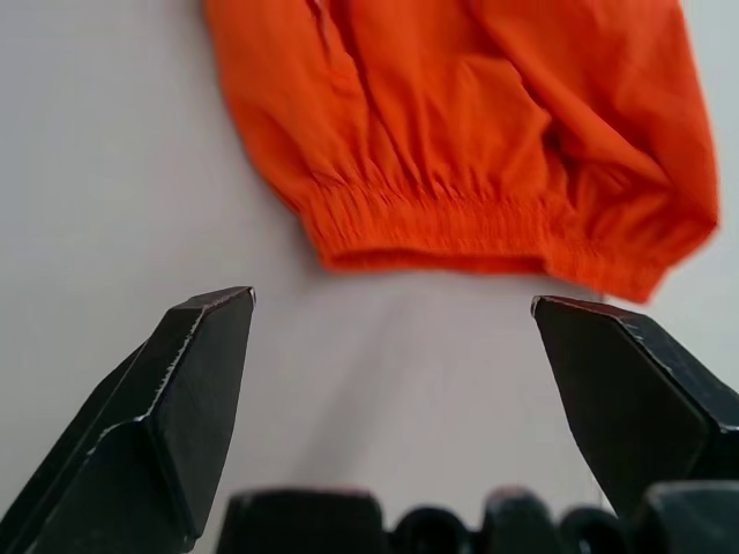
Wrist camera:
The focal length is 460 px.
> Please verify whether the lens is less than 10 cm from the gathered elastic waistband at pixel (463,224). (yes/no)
No
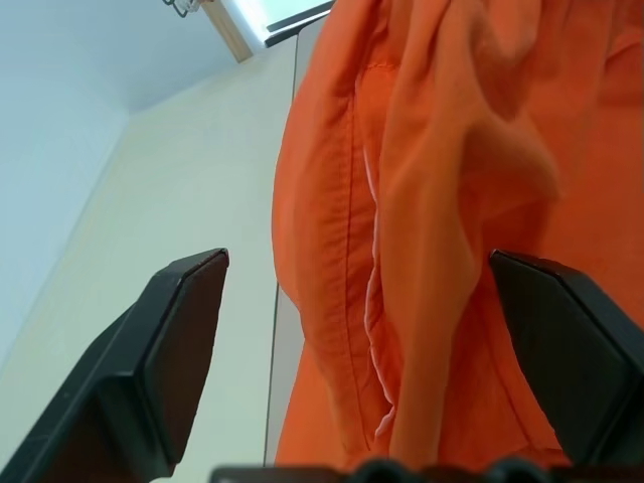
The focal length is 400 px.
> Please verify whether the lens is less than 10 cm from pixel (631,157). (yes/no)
No
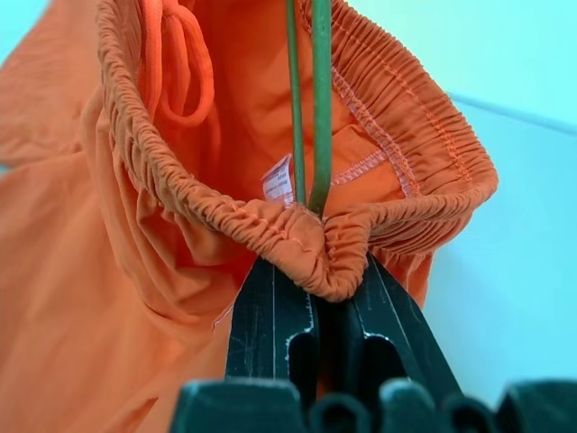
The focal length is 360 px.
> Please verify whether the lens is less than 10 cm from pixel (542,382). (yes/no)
Yes
